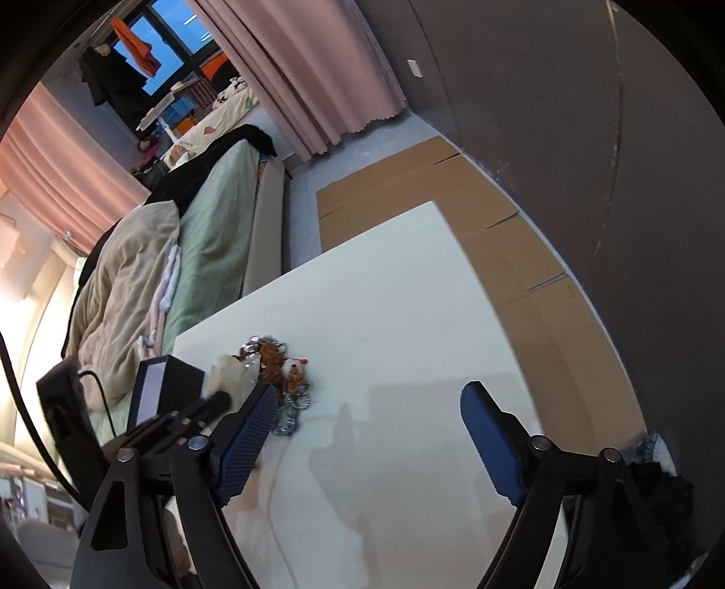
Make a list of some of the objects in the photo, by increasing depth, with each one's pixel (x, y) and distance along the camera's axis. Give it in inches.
brown plush keychain: [287, 375]; 9.1 in
black box: [163, 384]; 9.9 in
brown cardboard sheet: [584, 399]; 17.6 in
bed: [229, 237]; 27.4 in
black blanket: [181, 185]; 34.3 in
bed: [230, 114]; 46.0 in

